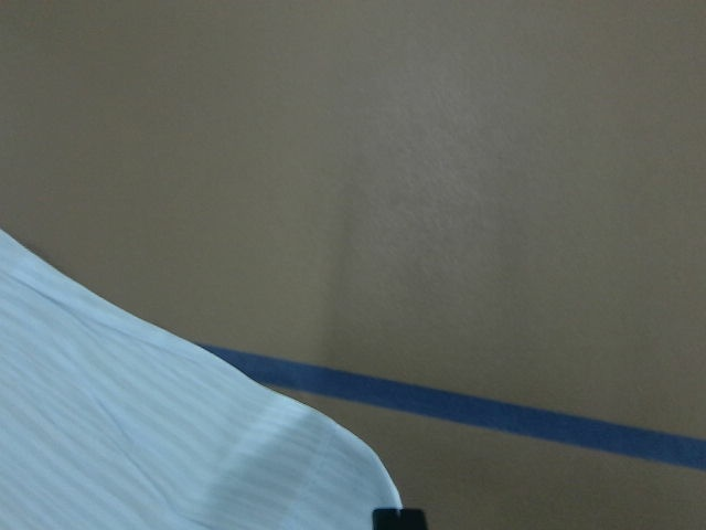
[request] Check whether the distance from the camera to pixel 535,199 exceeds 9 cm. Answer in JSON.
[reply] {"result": true}
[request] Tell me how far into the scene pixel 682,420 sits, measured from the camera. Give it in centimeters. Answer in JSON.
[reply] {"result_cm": 17.6}
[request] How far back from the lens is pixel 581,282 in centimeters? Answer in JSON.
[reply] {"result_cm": 19.6}
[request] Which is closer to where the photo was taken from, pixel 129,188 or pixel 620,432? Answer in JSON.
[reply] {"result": "pixel 620,432"}
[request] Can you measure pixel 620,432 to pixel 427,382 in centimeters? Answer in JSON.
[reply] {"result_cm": 6.8}
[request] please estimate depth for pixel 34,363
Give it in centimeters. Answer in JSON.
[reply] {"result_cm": 19.2}
